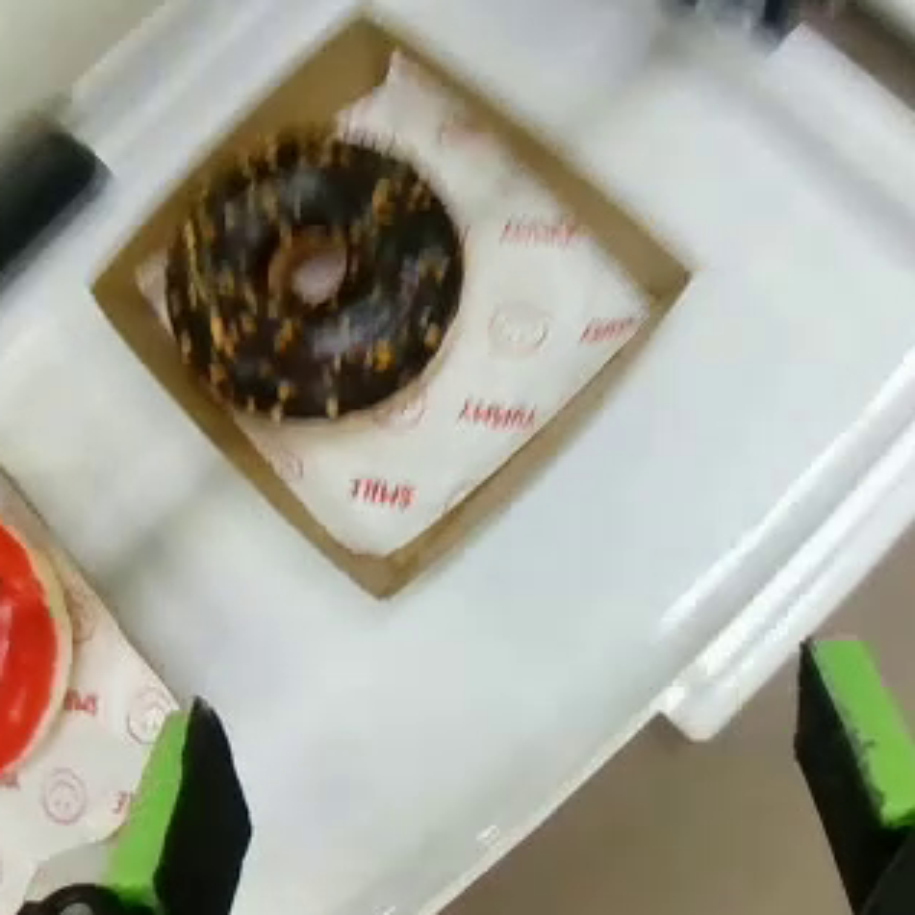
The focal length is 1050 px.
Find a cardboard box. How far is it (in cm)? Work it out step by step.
Position in the image: (344, 67)
Endpoints: (219, 141), (550, 455)
Size in pixels = √((550 - 219)² + (455 - 141)²) = 456 px
Real size ≈ 14.4 cm
Depth = focal length × real size / size in pixels = 1050 × 14.4 / 456 = 33.2 cm
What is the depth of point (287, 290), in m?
0.305
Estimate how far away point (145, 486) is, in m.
0.325
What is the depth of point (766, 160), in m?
0.311
